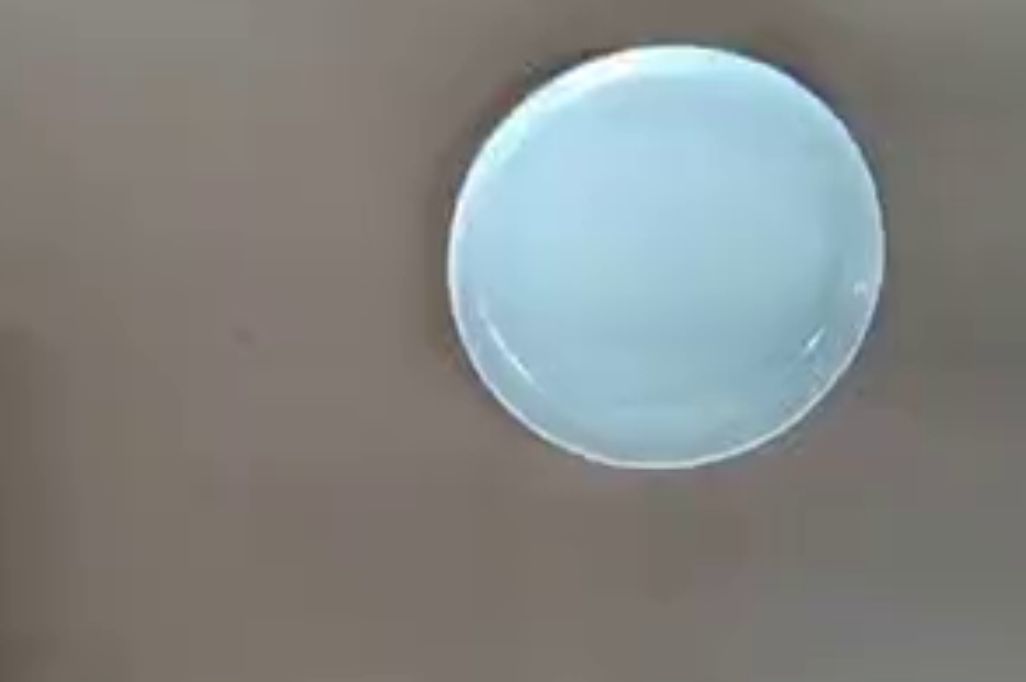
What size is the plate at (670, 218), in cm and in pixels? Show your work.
Physical size ≈ 18.7 cm
Opposite edges: (449, 257), (884, 257)
Apparent size = 884 - 449 = 435 px
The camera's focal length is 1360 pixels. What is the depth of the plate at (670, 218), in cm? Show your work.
Distance = focal length * physical size / apparent size = 1360 * 18.7 / 435 = 58.5 cm
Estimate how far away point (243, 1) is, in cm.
57.1
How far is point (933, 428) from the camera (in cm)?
62.0
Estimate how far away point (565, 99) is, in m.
0.571
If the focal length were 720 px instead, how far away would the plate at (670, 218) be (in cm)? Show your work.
Distance = focal length * physical size / apparent size = 720 * 18.7 / 435 = 31.0 cm
